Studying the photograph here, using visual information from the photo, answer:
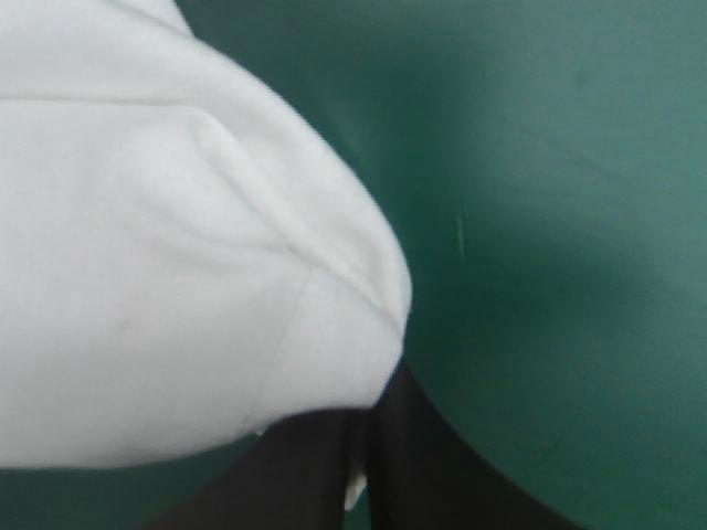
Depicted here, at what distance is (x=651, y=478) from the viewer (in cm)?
11.5

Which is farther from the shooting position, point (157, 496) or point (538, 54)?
point (157, 496)

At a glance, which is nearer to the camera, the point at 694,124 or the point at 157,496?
the point at 694,124

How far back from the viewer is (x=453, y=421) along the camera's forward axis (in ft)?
0.391

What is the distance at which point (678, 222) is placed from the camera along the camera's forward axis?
0.101 m

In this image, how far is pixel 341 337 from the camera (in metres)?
0.107

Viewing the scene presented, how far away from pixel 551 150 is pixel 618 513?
0.080m

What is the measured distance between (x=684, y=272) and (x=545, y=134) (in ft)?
0.122

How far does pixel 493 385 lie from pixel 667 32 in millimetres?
73

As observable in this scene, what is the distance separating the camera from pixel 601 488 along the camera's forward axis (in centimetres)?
11.7

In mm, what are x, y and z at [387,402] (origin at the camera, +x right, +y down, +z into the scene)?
(6, 28, 92)

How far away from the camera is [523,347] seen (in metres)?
0.112

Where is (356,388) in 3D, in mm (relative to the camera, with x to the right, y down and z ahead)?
(1, 27, 99)

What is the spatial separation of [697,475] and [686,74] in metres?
0.081

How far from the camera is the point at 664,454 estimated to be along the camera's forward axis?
11.3 cm

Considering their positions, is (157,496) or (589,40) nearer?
(589,40)

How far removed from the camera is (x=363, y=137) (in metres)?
0.102
